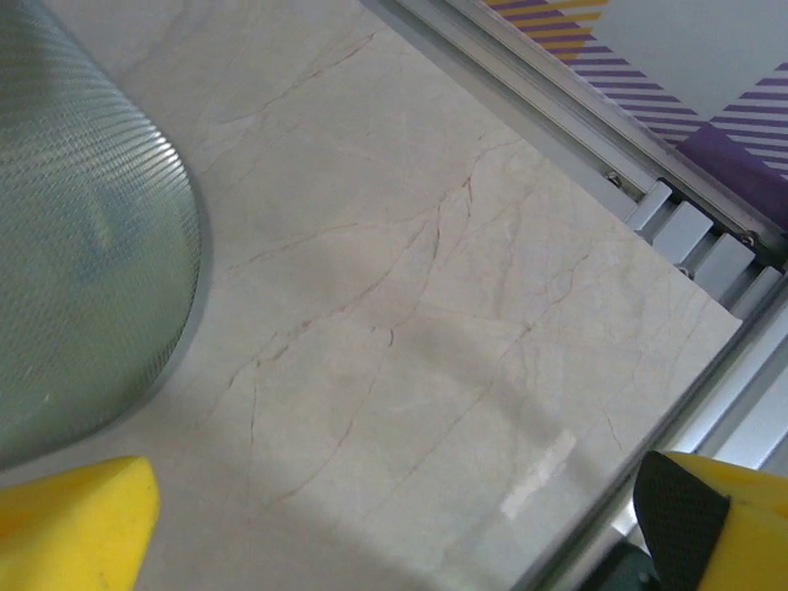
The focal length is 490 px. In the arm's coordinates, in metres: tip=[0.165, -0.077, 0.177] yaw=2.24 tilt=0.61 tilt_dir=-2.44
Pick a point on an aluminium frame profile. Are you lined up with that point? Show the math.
Aluminium frame profile: pixel (691, 223)
Where the gripper would land if lowered straight down: (403, 409)
Error right in the image ≈ 0.170 m
Error up in the image ≈ 0.102 m
Image right, in the arm's axes = (cos(yaw), sin(yaw)) = (cos(2.24), sin(2.24)) = (-0.620, 0.784)
Image up, in the arm's axes = (-sin(yaw), cos(yaw)) = (-0.784, -0.620)
Move = error right × image right + error up × image up = 0.170 × (-0.620, 0.784) + 0.102 × (-0.784, -0.620) = (-0.185, 0.070) m
Target = tip + move = (0.165, -0.077) + (-0.185, 0.070) = (-0.020, -0.007) m
Distance to move = √((-0.185)² + 0.070²) = 0.198 m
Lined up (within 0.02 m)? 0.198 ≥ 0.02, so no
